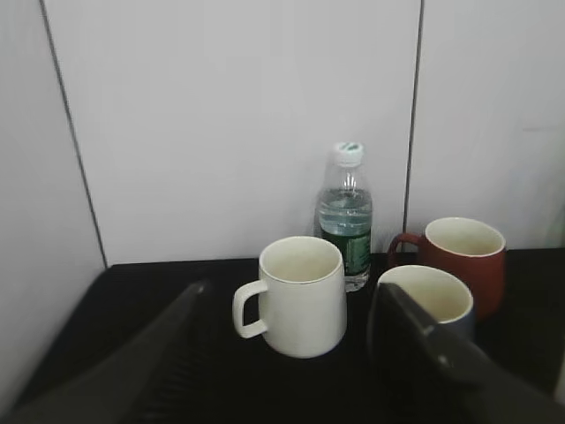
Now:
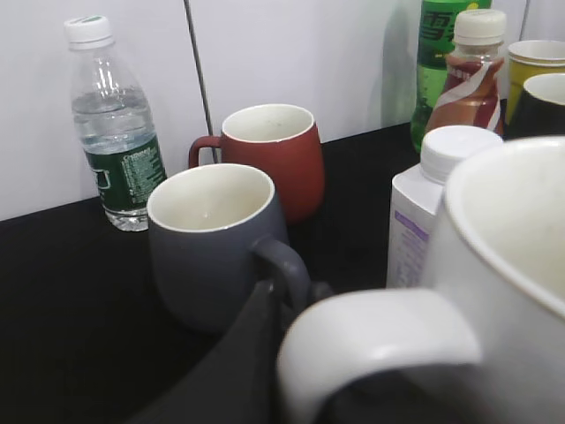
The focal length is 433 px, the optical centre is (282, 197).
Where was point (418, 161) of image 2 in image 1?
out of view
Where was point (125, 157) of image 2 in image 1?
[350, 240]
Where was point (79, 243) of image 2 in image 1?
hidden
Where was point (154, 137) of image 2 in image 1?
[370, 229]
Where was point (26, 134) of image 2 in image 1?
[278, 206]
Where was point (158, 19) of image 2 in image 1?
[388, 142]
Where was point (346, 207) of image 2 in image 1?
[519, 318]
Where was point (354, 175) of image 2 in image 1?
[529, 289]
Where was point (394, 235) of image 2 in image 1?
out of view
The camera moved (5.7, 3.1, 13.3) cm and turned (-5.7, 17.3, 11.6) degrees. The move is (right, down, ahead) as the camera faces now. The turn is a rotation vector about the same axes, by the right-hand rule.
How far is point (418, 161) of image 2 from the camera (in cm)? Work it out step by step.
Same point in image 1: out of view, so can't triangulate
Depth ≈ 44.0 cm
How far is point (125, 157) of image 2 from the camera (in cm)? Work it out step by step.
Same point in image 1: (350, 240)
Lens distortion: small
Without the rotation = (350, 240) rotated by (5.7, -17.3, -11.6) degrees = (222, 195)
Disparity in x = 222 − 125 = 97 px
Pixels from centre = 222 − 282 = -60 px
Depth = (focal length × move right − pixels from centre × move ahead) / disparity = (433 × 5.7 − (-60) × 13.3) / 97 = (2468.1 − (-798)) / 97 = 3266.1 / 97 = 33.7 cm
